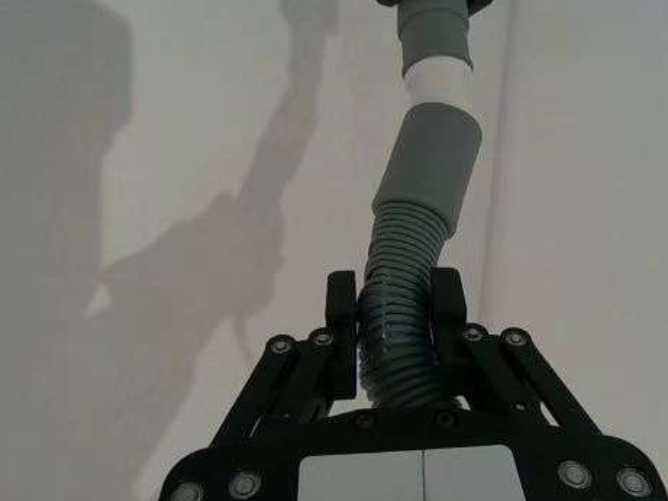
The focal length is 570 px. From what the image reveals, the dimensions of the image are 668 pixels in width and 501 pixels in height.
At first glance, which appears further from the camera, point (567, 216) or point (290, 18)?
point (567, 216)

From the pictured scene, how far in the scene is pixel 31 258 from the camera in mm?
244

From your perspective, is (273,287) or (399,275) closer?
(399,275)

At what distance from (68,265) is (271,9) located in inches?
7.01

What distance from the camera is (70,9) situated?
253mm

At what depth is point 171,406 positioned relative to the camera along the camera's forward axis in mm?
285

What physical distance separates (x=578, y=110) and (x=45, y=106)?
49.2cm

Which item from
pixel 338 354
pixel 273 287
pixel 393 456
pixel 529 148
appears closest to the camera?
pixel 393 456

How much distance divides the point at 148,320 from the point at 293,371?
0.15 m

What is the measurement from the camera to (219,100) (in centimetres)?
30.1

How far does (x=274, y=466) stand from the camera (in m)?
0.11

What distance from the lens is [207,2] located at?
0.30 m

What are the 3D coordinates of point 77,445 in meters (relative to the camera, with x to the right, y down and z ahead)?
(-0.110, 0.084, 0.255)

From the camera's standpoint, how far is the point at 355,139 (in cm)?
36.7

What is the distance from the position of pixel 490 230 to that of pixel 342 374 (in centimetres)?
35.2

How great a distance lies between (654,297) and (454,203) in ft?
1.32

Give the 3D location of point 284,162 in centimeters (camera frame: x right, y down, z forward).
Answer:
(-2.8, -5.1, 32.9)

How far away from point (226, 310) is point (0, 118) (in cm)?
13.5

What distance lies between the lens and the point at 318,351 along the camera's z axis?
0.15 m

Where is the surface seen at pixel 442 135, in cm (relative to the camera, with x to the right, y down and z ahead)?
(3.5, -3.7, 17.9)

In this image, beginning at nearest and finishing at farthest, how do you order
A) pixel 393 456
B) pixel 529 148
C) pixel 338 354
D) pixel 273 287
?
pixel 393 456 < pixel 338 354 < pixel 273 287 < pixel 529 148

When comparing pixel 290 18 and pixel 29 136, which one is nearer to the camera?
pixel 29 136

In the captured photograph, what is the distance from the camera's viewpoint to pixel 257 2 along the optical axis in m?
0.32
